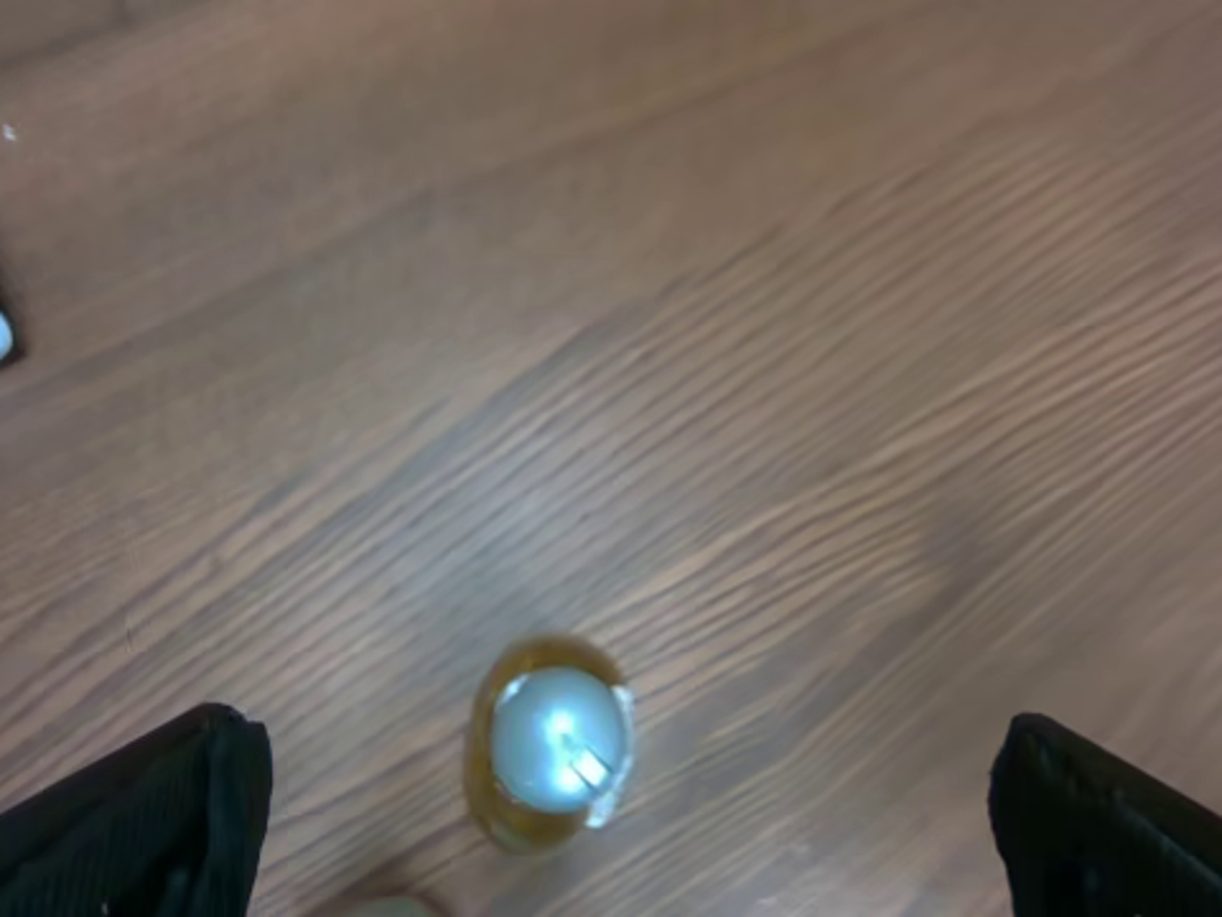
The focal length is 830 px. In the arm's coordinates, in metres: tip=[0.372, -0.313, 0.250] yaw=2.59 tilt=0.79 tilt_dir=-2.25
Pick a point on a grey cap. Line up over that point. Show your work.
Grey cap: at (558, 739)
Where the gripper would land: (555, 746)
Offset right in the image ≈ 0.000 m
Offset up in the image ≈ 0.001 m
Image right, in the arm's axes = (cos(yaw), sin(yaw)) = (cos(2.59), sin(2.59)) = (-0.852, 0.524)
Image up, in the arm's axes = (-sin(yaw), cos(yaw)) = (-0.524, -0.852)
Move = offset right × image right + offset up × image up = 0.000 × (-0.852, 0.524) + 0.001 × (-0.524, -0.852) = (-0.001, -0.001) m
Goal = tip + move = (0.372, -0.313) + (-0.001, -0.001) = (0.371, -0.314) m
Length of the move = √((-0.001)² + (-0.001)²) = 0.001 m
Lined up already (within 0.02 m)? 0.001 < 0.02, so yes
